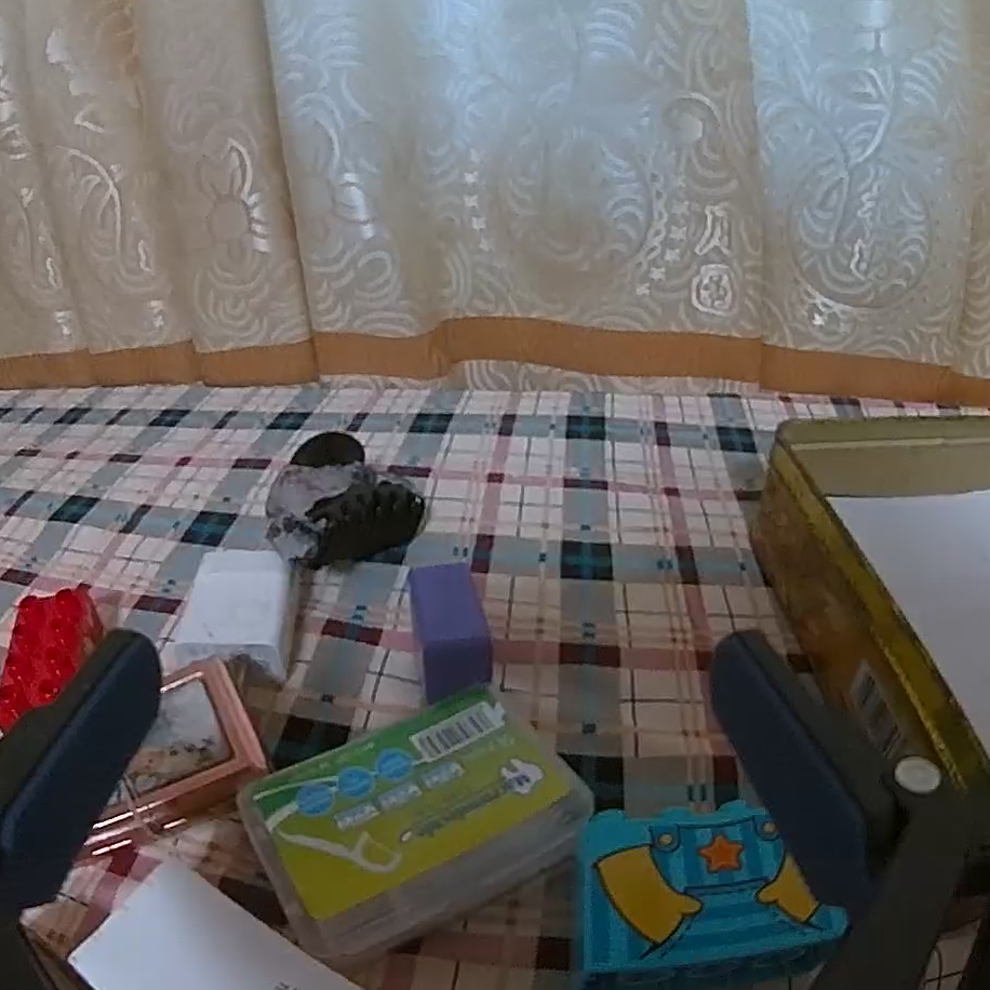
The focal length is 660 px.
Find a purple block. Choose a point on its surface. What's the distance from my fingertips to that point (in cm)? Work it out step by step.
Where the fingertips would meet: at (431, 620), depth ≈ 13.1 cm
Purple block: at (450, 633), depth ≈ 17.8 cm
Forward = object depth - fingertip depth = 17.8 - 13.1 = 4.7 cm
Right of the fingertips ≈ 0.5 cm
Down from the fingertips ≈ 1.7 cm
Total distance = √(forward² + right² + down²) = √(4.7² + 0.5² + 1.7²) = 5.0 cm
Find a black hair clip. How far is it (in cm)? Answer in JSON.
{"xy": [345, 514], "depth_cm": 23.2}
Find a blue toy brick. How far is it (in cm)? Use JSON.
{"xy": [701, 904], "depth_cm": 10.6}
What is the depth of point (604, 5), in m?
0.284
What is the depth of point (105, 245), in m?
0.400
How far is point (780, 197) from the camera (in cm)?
32.3
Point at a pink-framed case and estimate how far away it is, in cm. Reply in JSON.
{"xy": [188, 752], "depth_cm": 15.7}
